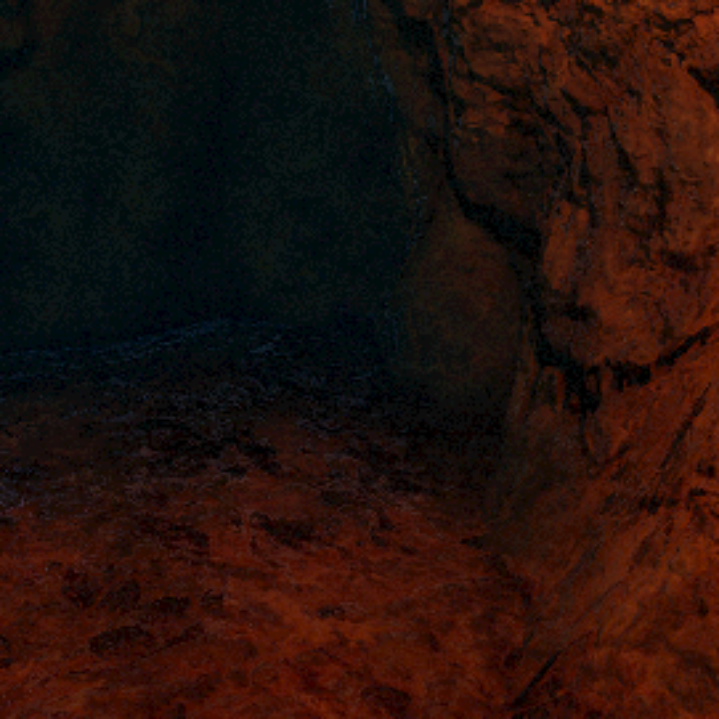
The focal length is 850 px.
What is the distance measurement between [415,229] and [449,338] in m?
0.82

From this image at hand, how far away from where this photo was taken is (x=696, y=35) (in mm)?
3214

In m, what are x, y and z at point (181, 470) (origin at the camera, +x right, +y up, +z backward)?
(-0.81, -0.49, -3.77)

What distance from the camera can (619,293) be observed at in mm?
3467

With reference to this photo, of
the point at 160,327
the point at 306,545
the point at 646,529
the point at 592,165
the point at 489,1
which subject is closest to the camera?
the point at 646,529

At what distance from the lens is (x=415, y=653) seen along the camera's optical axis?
8.52 ft

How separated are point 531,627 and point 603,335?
1.23m

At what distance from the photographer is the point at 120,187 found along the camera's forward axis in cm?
596

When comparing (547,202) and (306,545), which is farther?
(547,202)

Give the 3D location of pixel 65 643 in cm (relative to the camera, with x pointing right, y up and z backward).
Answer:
(-91, -87, -257)

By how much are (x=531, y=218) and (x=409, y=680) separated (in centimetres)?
272

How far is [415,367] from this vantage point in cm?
503

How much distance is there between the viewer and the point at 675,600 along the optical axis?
6.98 feet

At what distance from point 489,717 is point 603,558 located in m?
0.58

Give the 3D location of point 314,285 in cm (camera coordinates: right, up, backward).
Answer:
(-38, 58, -641)

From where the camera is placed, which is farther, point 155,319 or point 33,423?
point 155,319

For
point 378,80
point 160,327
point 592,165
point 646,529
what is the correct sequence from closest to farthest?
point 646,529, point 592,165, point 378,80, point 160,327

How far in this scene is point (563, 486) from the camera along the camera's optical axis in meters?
3.27

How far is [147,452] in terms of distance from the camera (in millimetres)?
3910

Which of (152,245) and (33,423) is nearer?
(33,423)

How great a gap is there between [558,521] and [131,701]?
1592mm

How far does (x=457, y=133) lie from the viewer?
4646 mm

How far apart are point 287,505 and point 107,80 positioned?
3710 millimetres
